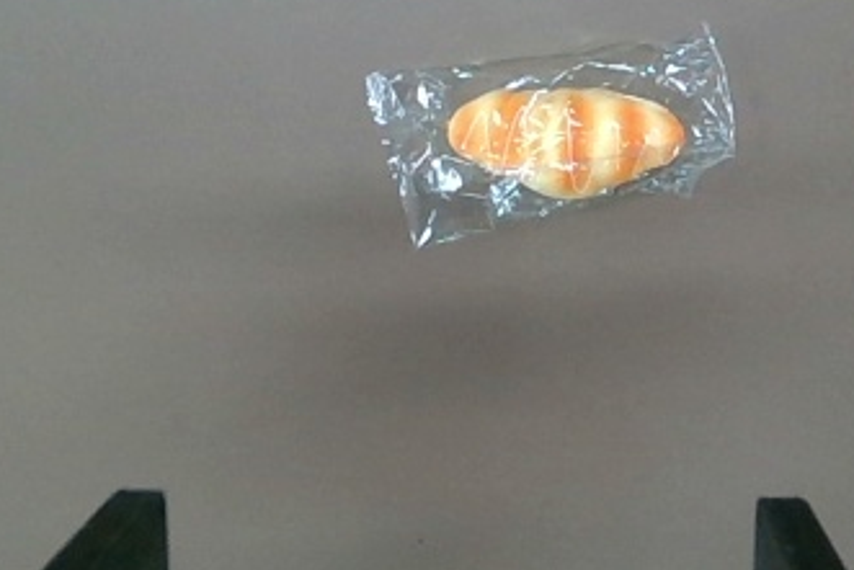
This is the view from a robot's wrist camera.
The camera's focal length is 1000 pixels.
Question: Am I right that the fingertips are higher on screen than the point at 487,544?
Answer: yes

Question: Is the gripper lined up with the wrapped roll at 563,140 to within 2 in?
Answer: yes

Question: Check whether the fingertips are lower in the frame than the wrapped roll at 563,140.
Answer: yes

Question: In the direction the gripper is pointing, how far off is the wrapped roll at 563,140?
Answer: 14.8 in

